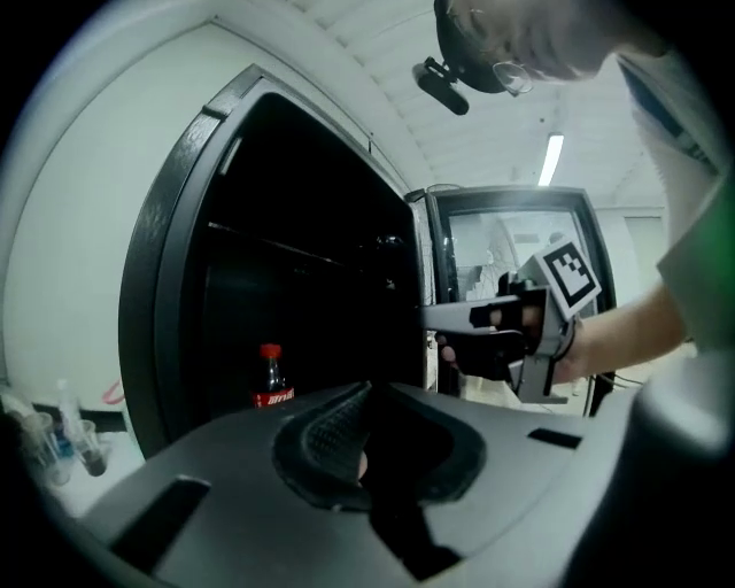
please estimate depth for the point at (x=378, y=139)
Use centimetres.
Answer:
It's 151.2 centimetres away.
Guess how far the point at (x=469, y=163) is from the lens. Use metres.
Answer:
That's 2.016 metres.
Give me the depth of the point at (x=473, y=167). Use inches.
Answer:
Around 81.2 inches.
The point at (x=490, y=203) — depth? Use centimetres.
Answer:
It's roughly 29.4 centimetres from the lens.
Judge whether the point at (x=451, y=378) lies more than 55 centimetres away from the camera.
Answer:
no
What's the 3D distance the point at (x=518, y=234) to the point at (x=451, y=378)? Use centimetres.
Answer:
That's roughly 32.3 centimetres.
